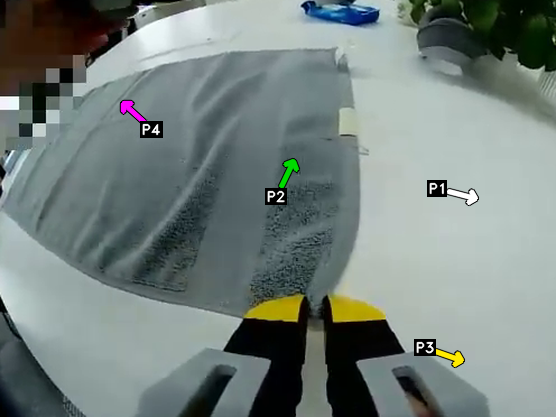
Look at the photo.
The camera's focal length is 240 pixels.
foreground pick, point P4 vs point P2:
point P2
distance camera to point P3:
8.5 cm
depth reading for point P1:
13.6 cm
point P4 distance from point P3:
46.5 cm
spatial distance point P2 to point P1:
14.8 cm
